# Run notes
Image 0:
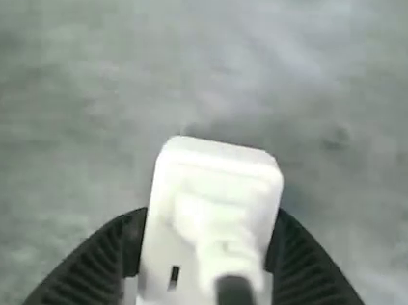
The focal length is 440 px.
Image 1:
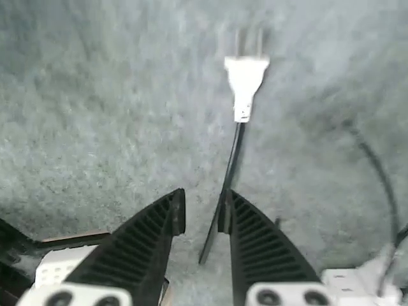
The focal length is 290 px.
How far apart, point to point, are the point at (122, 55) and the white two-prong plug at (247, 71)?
7.2 cm
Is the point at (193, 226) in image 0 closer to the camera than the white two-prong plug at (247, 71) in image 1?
yes
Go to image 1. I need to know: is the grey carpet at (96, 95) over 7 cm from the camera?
yes
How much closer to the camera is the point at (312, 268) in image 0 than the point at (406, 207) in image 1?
10.6 cm
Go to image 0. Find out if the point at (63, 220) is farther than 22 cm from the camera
no
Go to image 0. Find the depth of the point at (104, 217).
13.9 cm
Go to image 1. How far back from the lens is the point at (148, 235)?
10.1 cm
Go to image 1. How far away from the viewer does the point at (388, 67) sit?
16.5 cm
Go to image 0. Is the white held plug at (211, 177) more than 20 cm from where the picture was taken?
no
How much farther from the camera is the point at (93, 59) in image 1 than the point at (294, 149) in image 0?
3.9 cm
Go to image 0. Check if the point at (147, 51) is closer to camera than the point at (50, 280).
no
